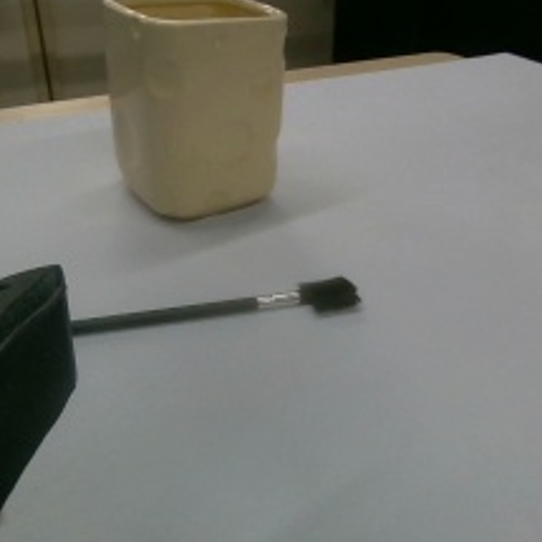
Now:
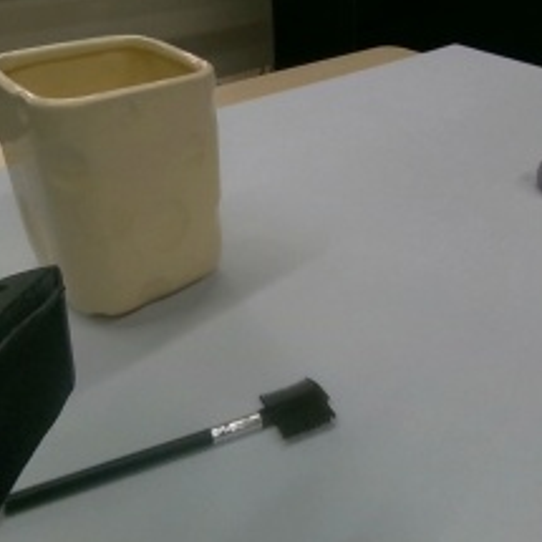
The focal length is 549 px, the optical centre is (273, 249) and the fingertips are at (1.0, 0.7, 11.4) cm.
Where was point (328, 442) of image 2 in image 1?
[354, 322]
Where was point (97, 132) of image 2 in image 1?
[192, 51]
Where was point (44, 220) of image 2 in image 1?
[137, 127]
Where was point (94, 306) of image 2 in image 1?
[168, 205]
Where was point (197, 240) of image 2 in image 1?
[257, 164]
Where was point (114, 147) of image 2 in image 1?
[203, 66]
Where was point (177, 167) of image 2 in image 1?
[250, 94]
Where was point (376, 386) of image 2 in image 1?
[399, 289]
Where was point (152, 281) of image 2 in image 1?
[217, 191]
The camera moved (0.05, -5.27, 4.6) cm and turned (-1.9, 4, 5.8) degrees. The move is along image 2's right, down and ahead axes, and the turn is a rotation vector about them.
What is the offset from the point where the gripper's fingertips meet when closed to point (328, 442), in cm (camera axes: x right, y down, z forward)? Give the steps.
Match in image 1: (354, 322)
Lens distortion: small
Corrected for the turn = (354, 322) rotated by (1.9, -4, -5.8) degrees = (321, 297)
Parallax in y = 297 - 442 = -145 px
Pixels from centre = 297 - 249 = 48 px
Depth = (focal length * move down - pixels from centre * move ahead) / parallax = (549 * (-5.27) - 48 * 4.6) / (-145) = (-2893.23 - 220.8) / (-145) = -3114.03 / (-145) = 21.5 cm
Right of the camera = (x - centre x) * depth / focal length = (328 - 273) * 21.5 / 549 = 2.2 cm
Down from the camera = (y - centre y) * depth / focal length = (442 - 249) * 21.5 / 549 = 7.6 cm
From the fingertips = (right, down, depth) - fingertips = (2.2, 7.6, 21.5) - (1.0, 0.7, 11.4) = (1.2, 6.9, 10.1) cm
Between the fingers? no
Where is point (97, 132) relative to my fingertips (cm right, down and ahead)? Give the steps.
Match in image 1: (192, 51)
Lens distortion: small
Corrected for the turn = (192, 51) rotated by (1.9, -4, -5.8) degrees = (130, 39)
Parallax in y = 39 - 132 = -93 px
Pixels from centre = 39 - 249 = -210 px
Depth = (focal length * move down - pixels from centre * move ahead) / parallax = (549 * (-5.27) - (-210) * 4.6) / (-93) = (-2893.23 - (-966)) / (-93) = -1927.23 / (-93) = 20.7 cm
Right of the camera = (x - centre x) * depth / focal length = (97 - 273) * 20.7 / 549 = -6.6 cm
Down from the camera = (y - centre y) * depth / focal length = (132 - 249) * 20.7 / 549 = -4.4 cm
From the fingertips = (right, down, depth) - fingertips = (-6.6, -4.4, 20.7) - (1.0, 0.7, 11.4) = (-7.6, -5.1, 9.3) cm
Between the fingers? no
